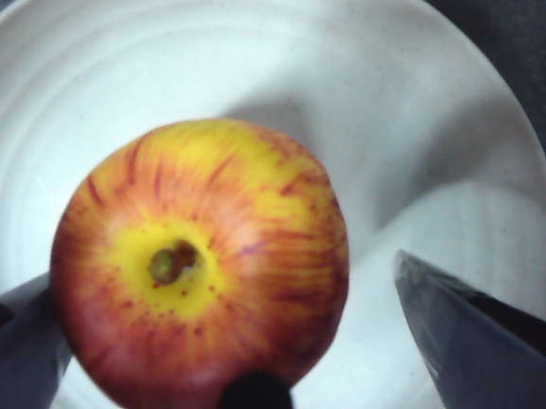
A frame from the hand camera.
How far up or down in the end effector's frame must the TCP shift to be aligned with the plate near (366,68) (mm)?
56 up
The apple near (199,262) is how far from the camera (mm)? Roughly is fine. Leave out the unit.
87
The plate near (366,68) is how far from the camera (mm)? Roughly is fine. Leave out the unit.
138
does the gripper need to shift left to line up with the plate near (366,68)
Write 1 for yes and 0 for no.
0
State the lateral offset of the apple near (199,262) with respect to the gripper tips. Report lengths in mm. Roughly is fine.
10 to the left
